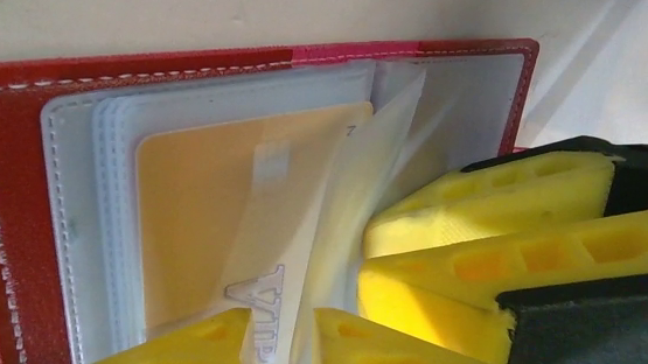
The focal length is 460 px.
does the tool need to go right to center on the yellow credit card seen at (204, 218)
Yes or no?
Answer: no
